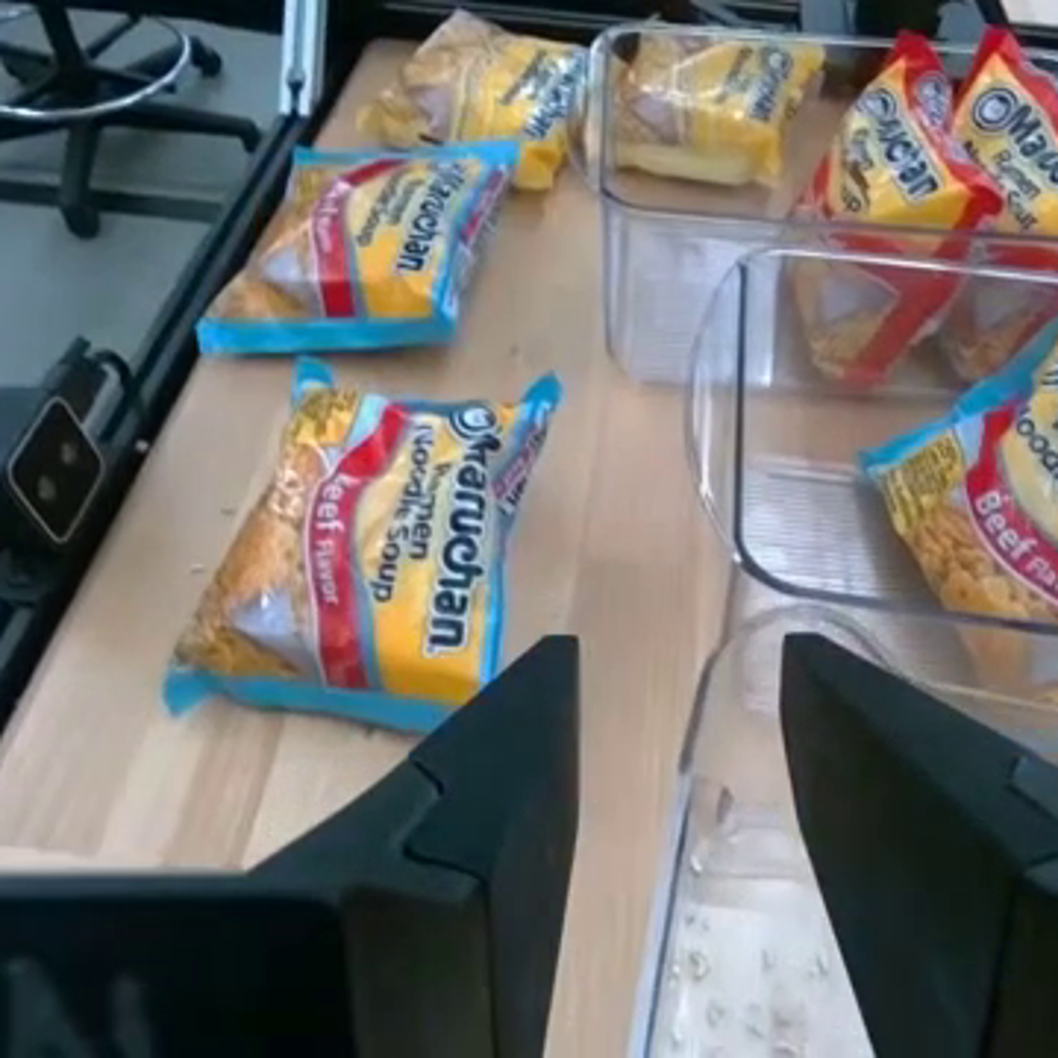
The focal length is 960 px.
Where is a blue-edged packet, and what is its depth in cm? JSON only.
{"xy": [351, 277], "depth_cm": 42.7}
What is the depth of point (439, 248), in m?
0.431
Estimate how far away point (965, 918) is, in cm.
6.6
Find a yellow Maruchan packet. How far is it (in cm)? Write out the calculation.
Pixel: (489, 83)
Endpoints: (402, 70), (567, 123)
Size in the image = sqrt((567 - 402)^2 + (123 - 70)^2) = 173 px
Real size ≈ 10.0 cm
Depth = focal length * real size / size in the image = 960 * 10.0 / 173 = 55.5 cm
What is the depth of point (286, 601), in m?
0.318
